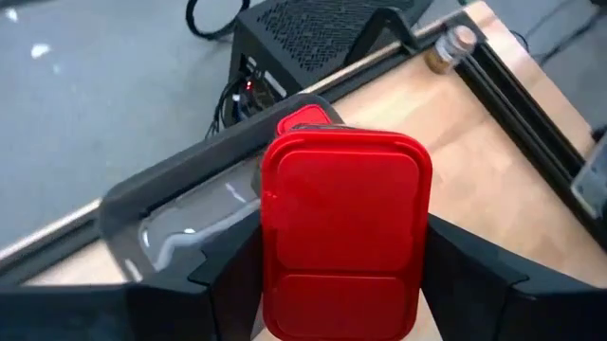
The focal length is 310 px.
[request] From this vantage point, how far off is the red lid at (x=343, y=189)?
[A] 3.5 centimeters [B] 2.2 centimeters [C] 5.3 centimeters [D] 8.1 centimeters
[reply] D
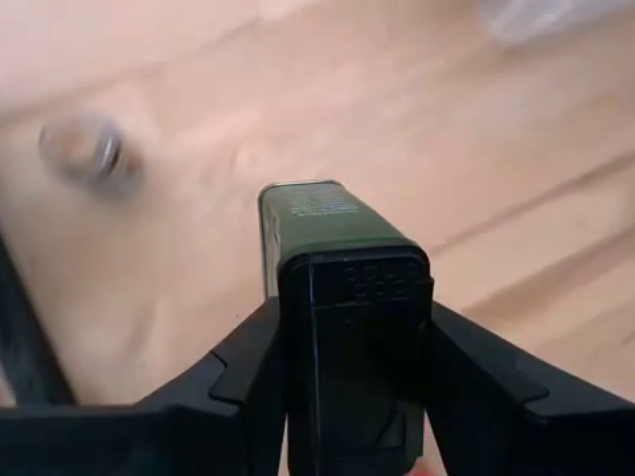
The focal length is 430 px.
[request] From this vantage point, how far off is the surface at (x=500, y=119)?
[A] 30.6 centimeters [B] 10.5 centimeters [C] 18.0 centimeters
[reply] A
